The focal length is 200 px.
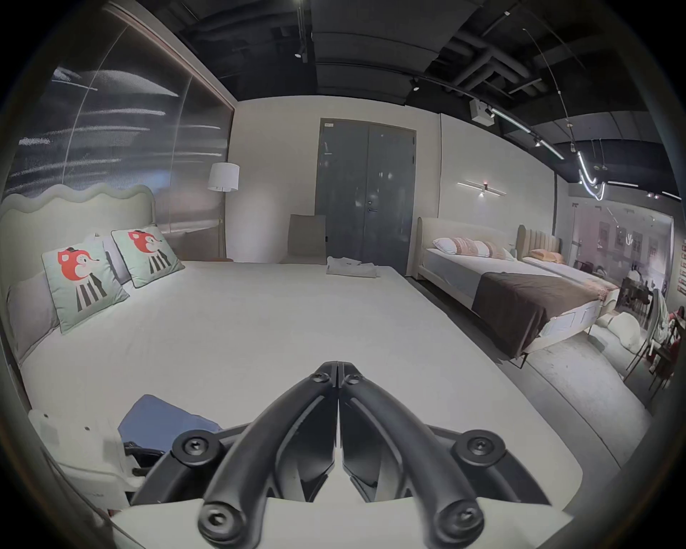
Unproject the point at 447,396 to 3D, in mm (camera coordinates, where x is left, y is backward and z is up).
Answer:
(-217, -337, -251)

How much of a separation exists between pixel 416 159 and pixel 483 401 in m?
3.21

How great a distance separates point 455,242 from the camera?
246.9 cm

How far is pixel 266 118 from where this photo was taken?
7.520 feet

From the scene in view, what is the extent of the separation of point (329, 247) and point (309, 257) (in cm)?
101.8

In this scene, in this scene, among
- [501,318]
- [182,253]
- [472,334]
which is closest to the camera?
[501,318]

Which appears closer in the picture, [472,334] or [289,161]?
[472,334]

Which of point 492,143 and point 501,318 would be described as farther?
point 492,143

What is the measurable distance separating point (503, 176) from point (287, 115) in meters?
3.89

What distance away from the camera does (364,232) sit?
9.570 ft

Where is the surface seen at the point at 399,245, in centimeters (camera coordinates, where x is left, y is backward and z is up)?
(-85.7, -301.2, 46.4)

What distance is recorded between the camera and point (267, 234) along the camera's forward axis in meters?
2.74

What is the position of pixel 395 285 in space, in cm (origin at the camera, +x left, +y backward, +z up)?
(-27.1, -102.5, -4.8)

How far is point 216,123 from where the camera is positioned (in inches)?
74.60

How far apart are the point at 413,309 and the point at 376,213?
235.0cm

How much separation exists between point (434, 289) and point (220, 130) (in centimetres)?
375.6

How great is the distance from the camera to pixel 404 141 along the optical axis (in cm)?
255.5

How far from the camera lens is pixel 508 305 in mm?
1161

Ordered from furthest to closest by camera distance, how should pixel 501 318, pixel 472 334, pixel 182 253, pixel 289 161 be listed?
pixel 289 161 > pixel 182 253 > pixel 472 334 > pixel 501 318

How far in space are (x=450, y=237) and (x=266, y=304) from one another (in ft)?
9.27

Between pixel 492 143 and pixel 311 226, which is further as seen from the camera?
pixel 492 143

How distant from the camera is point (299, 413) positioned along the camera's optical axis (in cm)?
6.6

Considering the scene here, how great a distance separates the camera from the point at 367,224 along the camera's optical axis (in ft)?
9.47
